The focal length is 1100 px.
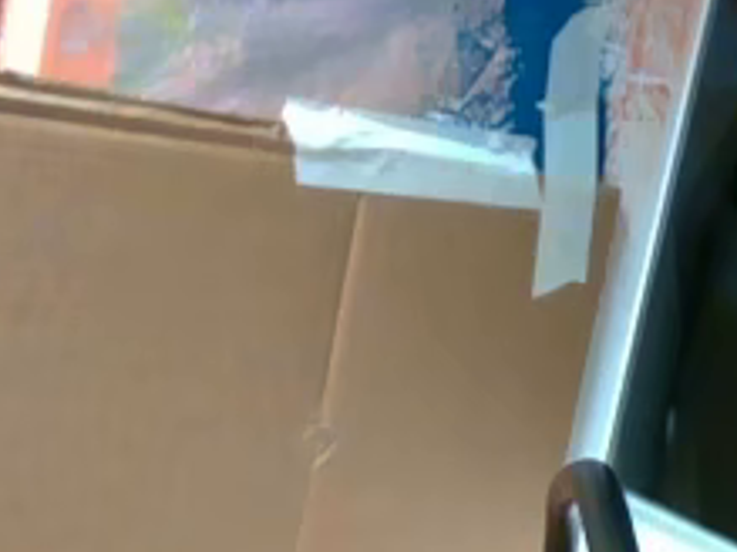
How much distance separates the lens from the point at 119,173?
1.864ft

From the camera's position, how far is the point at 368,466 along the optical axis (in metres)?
0.69

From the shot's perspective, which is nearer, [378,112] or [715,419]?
[378,112]

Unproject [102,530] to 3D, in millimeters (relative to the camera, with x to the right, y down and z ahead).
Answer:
(-132, 131, 609)

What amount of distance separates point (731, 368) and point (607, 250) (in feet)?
0.41

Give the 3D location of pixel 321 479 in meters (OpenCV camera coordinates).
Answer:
(-0.025, 0.122, 0.678)

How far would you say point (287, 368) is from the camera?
647 millimetres

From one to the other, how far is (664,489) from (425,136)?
1.102ft

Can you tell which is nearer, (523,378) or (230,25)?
(230,25)

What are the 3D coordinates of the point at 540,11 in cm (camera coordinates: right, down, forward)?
(10.6, -16.4, 67.8)

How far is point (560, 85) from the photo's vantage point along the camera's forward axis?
0.70 meters

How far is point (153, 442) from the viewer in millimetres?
614

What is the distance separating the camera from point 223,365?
2.046 feet

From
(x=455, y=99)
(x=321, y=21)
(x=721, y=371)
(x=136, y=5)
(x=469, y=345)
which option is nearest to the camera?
(x=136, y=5)

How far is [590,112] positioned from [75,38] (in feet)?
1.07

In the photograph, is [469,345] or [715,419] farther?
[715,419]

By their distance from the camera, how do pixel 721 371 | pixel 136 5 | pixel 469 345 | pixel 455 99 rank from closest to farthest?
pixel 136 5
pixel 455 99
pixel 469 345
pixel 721 371

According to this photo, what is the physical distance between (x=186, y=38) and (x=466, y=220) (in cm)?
20.4

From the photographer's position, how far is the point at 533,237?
722 millimetres

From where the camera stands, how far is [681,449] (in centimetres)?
78.8

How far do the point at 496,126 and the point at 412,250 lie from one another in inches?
3.69

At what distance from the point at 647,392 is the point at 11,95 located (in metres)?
0.49

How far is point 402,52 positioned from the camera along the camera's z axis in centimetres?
63.5
